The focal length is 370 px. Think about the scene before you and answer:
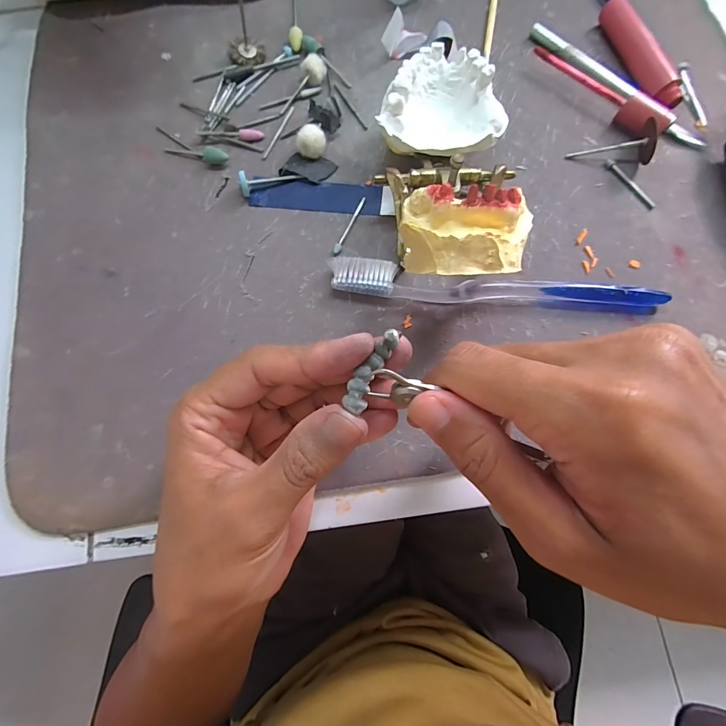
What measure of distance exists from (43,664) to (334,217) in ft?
1.96

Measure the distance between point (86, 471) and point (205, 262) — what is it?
134 mm

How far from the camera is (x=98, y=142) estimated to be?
0.826 ft

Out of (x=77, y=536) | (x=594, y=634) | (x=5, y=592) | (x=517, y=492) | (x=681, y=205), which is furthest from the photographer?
(x=594, y=634)

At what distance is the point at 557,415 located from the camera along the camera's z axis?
9.8 centimetres

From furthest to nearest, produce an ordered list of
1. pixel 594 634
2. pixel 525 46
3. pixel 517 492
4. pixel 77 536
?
1. pixel 594 634
2. pixel 525 46
3. pixel 77 536
4. pixel 517 492

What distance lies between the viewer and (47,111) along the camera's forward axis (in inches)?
9.97

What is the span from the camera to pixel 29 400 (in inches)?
8.25

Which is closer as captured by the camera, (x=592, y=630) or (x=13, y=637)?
(x=13, y=637)

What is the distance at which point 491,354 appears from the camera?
116 millimetres

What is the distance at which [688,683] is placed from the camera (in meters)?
0.85

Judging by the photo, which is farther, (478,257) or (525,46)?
(525,46)

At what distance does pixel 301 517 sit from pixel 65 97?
32.4cm

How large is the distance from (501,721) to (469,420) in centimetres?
33.2

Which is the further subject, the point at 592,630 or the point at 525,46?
the point at 592,630

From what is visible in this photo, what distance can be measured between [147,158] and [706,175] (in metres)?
0.36

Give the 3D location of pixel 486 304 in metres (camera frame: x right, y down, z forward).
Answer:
(0.073, -0.034, 0.219)

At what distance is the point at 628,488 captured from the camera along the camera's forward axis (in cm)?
9.3

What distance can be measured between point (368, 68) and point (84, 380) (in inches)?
10.91

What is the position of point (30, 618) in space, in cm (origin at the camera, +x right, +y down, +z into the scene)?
(-38.1, 29.3, 42.8)

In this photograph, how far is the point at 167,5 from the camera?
0.910 ft

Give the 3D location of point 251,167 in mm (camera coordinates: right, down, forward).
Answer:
(-73, -128, 244)

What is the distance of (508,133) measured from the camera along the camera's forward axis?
9.73 inches
